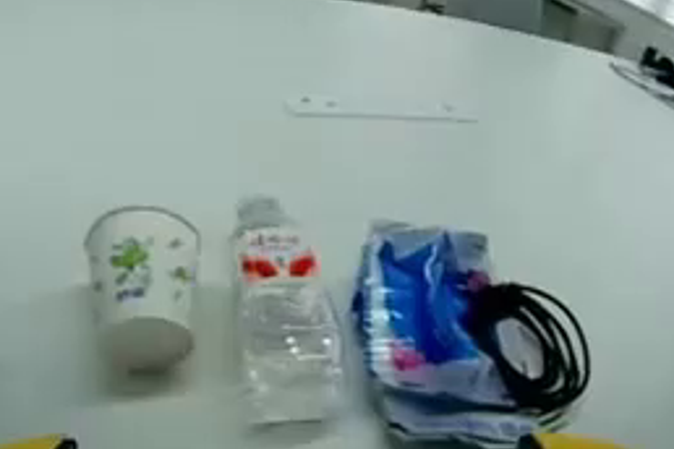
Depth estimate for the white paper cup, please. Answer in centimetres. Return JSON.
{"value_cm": 30.7}

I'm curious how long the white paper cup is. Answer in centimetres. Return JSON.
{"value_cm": 9.6}

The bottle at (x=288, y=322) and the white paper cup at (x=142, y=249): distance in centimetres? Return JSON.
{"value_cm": 9.4}

